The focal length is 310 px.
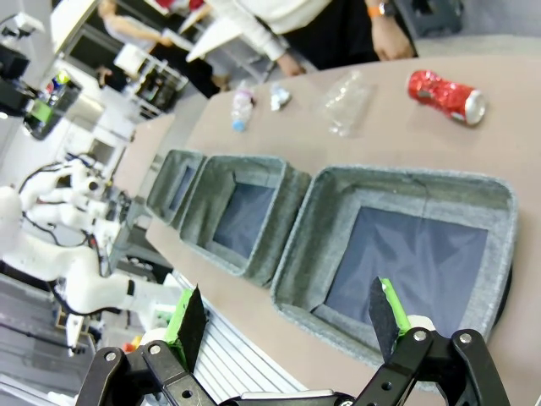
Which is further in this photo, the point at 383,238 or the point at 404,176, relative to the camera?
the point at 383,238

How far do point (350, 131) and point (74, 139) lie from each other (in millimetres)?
5743

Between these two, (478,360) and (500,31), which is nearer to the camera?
(478,360)

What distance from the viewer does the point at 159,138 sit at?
1.869 metres

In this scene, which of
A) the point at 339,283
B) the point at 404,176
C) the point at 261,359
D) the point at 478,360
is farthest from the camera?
the point at 261,359

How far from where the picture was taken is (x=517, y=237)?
28.2 cm

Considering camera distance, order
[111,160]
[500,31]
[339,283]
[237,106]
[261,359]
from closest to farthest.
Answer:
[339,283], [261,359], [237,106], [500,31], [111,160]

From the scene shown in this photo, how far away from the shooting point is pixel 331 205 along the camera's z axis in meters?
0.475

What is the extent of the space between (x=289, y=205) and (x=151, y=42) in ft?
9.056

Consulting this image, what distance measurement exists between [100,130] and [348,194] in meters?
5.765

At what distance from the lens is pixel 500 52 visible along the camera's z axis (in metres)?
1.186

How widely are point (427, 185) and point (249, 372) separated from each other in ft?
1.952

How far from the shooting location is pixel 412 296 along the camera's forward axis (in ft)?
1.165

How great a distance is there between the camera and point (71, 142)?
4.759 m

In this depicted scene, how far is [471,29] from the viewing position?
4.452 feet

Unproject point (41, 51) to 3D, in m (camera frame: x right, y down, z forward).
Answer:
(-3.554, -2.488, 3.425)

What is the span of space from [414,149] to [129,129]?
19.203ft

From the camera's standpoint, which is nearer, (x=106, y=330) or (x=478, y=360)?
(x=478, y=360)

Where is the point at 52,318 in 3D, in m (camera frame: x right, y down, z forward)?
(-3.136, 1.568, 3.526)

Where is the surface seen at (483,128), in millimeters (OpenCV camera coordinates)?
(307, -117, 360)

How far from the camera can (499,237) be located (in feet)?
0.955

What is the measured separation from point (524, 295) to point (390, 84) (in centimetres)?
43.0

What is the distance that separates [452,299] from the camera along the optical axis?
0.315 meters
